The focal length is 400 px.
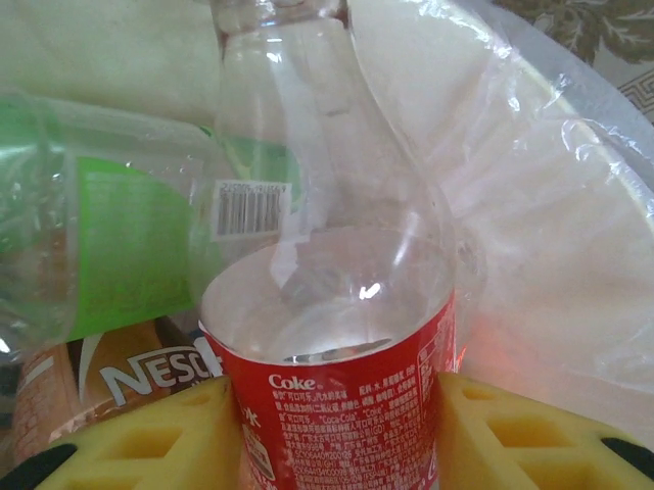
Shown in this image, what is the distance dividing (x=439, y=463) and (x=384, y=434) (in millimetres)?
13

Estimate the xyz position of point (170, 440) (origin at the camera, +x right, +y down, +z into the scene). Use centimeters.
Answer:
(-2.8, 3.4, 6.9)

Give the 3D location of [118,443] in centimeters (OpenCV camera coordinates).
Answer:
(-3.5, 3.2, 6.4)

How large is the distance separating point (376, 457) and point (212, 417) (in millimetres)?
33

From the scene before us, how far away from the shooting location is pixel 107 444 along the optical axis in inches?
2.48

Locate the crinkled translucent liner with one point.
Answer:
(552, 235)

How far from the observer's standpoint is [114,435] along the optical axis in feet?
0.215

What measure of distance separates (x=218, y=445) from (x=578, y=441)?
5.9 cm

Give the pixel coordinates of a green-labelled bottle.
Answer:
[112, 255]

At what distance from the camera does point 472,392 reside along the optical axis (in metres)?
0.080

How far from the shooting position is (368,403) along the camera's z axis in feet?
0.240

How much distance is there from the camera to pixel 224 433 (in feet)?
0.236

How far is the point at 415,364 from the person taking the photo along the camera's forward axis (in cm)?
7.8

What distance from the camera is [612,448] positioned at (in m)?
0.059

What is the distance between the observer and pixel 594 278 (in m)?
0.132

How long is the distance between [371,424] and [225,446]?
27mm
